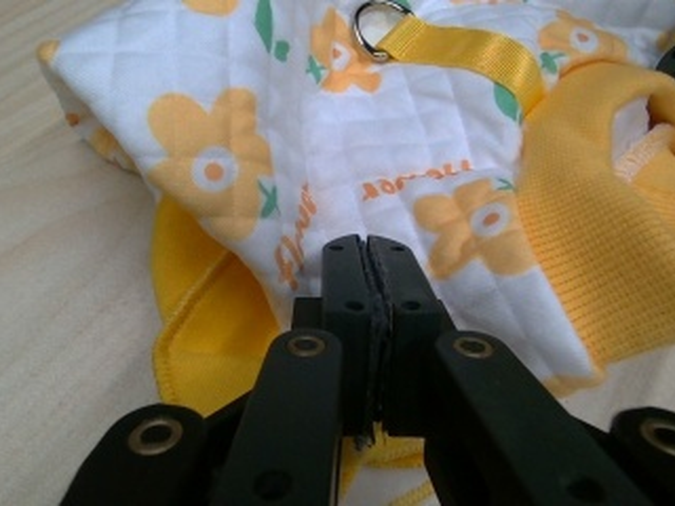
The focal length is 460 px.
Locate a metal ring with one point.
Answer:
[378,20]

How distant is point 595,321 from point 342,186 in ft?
0.201

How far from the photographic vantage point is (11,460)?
3.80 inches

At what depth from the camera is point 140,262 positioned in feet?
0.395

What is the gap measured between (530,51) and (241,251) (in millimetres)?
101

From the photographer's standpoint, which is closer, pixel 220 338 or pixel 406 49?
pixel 220 338

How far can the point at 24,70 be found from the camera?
0.141 meters

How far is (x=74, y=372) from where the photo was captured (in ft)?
0.348

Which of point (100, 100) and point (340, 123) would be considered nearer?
point (100, 100)

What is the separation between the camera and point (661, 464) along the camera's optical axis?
53mm

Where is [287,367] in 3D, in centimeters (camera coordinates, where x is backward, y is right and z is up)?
(-6.5, -0.7, -1.6)

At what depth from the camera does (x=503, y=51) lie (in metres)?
0.128

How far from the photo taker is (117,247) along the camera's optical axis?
121mm

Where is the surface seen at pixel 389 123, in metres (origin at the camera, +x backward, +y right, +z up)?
(-0.124, 0.014, 0.035)

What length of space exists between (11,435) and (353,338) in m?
0.082

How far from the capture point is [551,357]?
0.286ft

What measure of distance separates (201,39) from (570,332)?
92 millimetres
